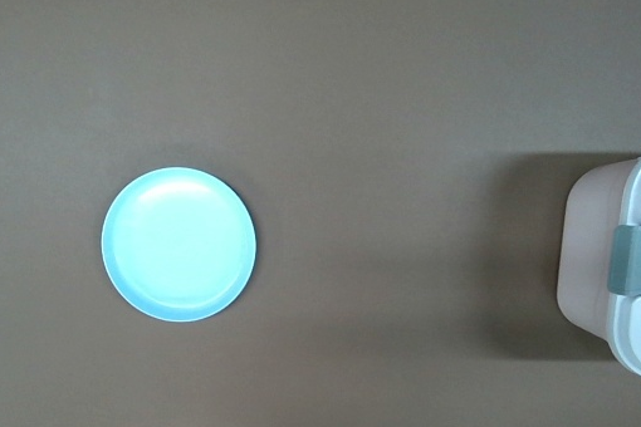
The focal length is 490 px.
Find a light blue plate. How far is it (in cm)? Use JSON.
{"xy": [180, 244], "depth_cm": 59.8}
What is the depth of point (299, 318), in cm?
61.7
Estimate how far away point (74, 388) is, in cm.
63.5
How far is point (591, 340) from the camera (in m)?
0.62
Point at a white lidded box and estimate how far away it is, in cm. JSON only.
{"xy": [621, 264], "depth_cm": 44.7}
